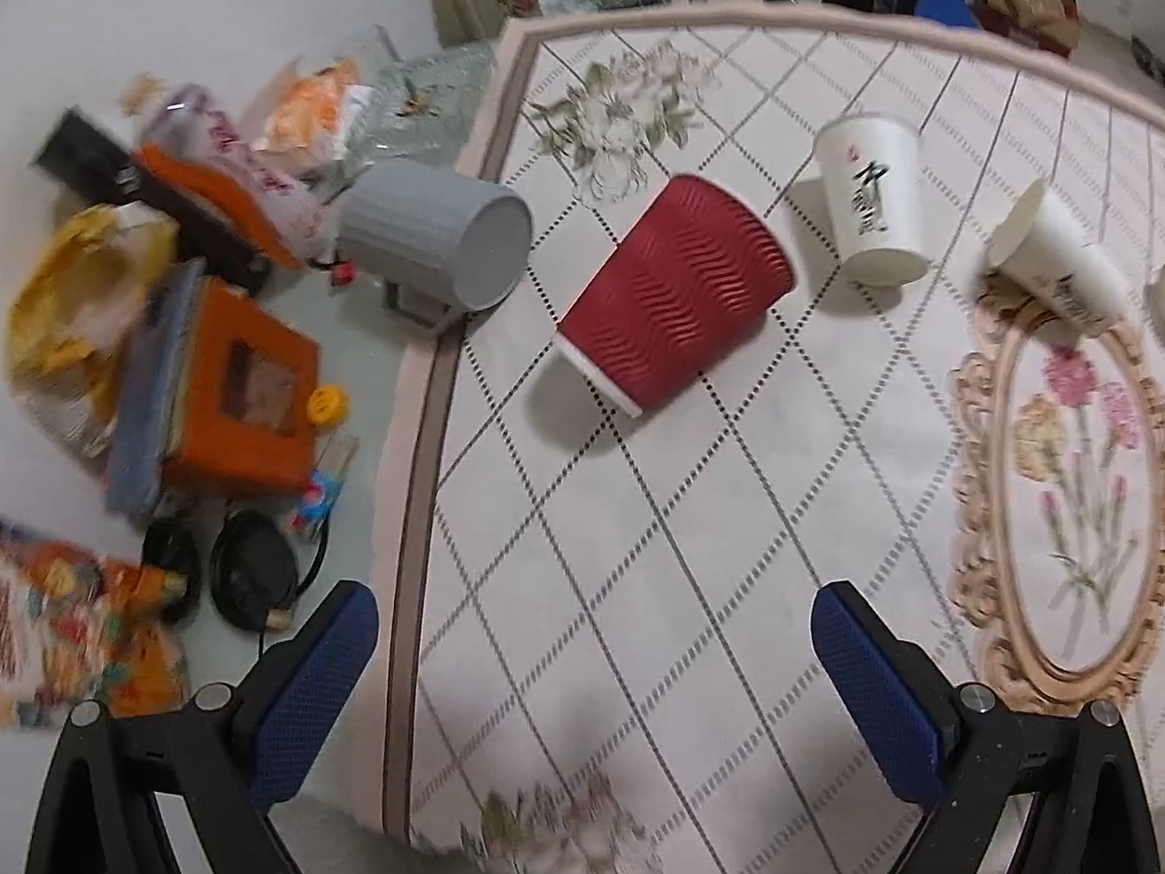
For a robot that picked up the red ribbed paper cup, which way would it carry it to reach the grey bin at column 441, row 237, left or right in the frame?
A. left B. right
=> A
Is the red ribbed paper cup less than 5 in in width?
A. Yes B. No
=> A
